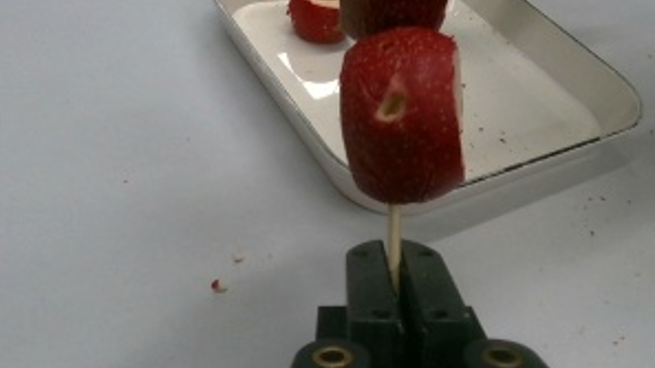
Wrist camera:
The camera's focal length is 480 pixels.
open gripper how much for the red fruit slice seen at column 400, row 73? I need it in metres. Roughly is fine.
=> I'd say 0.02 metres.
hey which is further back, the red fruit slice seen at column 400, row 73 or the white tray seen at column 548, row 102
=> The white tray, it's more distant.
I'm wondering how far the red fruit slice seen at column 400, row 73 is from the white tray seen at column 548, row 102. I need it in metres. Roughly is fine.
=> 0.17 metres or so.
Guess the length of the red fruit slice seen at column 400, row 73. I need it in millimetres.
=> Roughly 28 millimetres at its longest.
